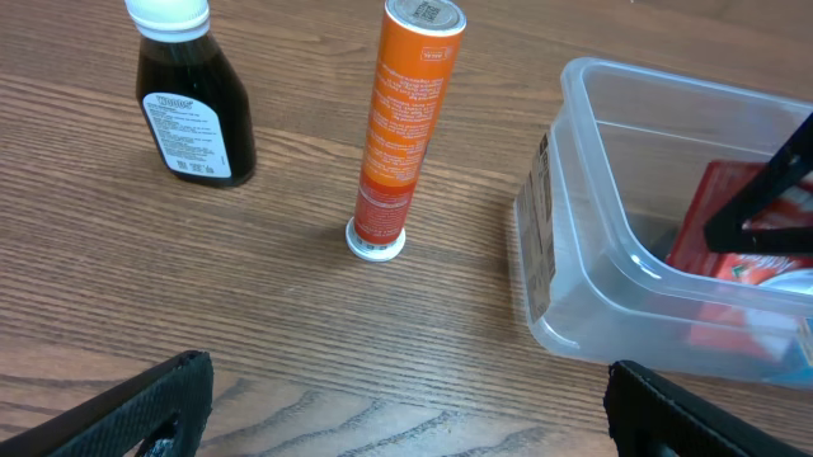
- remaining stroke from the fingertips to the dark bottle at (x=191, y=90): 12.5 cm
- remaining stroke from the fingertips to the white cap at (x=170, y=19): 11.2 cm
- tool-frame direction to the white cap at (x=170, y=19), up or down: up
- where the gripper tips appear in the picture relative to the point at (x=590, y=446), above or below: above
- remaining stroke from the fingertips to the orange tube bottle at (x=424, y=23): 7.4 cm
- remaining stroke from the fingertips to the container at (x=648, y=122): 16.2 cm
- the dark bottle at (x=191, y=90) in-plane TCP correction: left by 9.9 cm, up by 4.7 cm
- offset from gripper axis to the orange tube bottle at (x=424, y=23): right by 0.6 cm, up by 7.4 cm
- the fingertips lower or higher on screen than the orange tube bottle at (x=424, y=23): lower
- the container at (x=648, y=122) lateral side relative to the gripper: right
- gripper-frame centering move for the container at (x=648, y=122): right by 13.5 cm, up by 2.5 cm
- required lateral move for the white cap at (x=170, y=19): left
